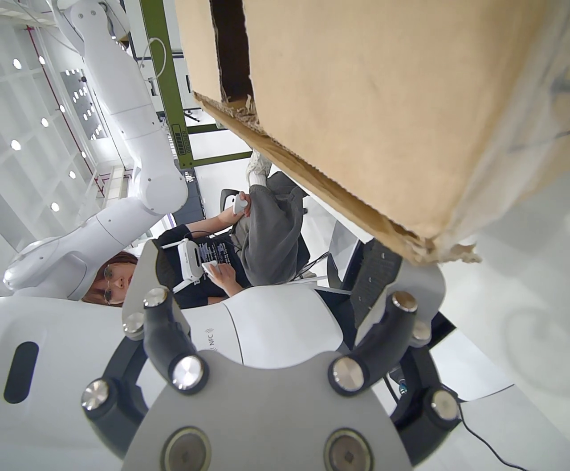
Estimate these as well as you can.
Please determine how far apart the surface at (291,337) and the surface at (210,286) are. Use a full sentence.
The distance separating the surface at (291,337) and the surface at (210,286) is roughly 62.4 centimeters.

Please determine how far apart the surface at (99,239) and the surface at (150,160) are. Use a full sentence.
The distance separating the surface at (99,239) and the surface at (150,160) is roughly 19.3 centimeters.

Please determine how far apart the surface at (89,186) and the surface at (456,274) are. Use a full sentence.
The distance separating the surface at (89,186) and the surface at (456,274) is roughly 756.3 centimeters.

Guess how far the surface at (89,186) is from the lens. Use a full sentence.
The surface at (89,186) is at a depth of 551.3 centimeters.

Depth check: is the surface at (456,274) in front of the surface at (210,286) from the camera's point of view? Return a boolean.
True

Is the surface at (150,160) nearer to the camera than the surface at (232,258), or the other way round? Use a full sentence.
In the comparison between the surface at (232,258) and the surface at (150,160), the closer to the camera is the surface at (150,160).

